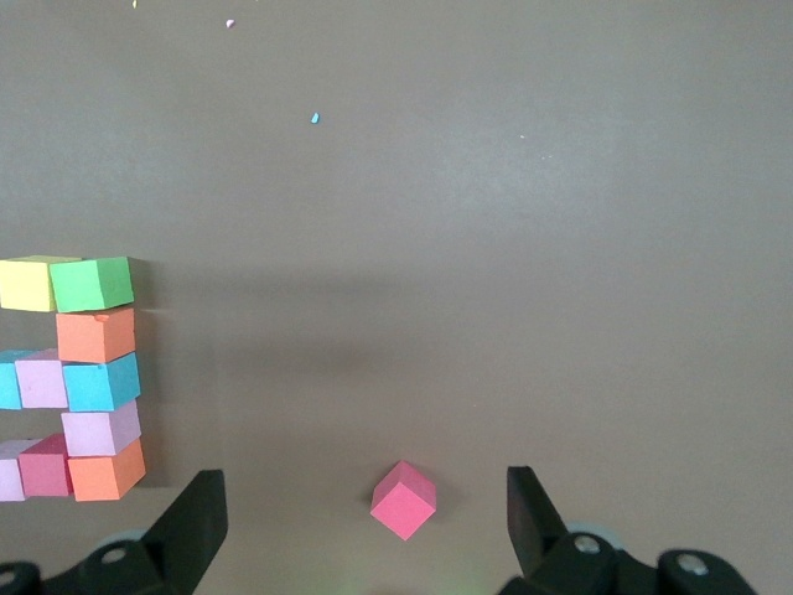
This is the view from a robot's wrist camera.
If you average the pixel positions of the pink cube @ (403,501) and the green block @ (97,284), is the result to the right or left of the green block @ (97,284)? -> right
If the image were rotated by four quarter turns, would the green block @ (97,284) sit on the left or right? -> left
If a scanner read this picture from top to bottom, which of the green block @ (97,284) or the orange block @ (100,477) would get scanned first? -> the green block
Interpolating halfway from the pink cube @ (403,501) toward the orange block @ (100,477), is the new point to the right or left of where you started? -> left
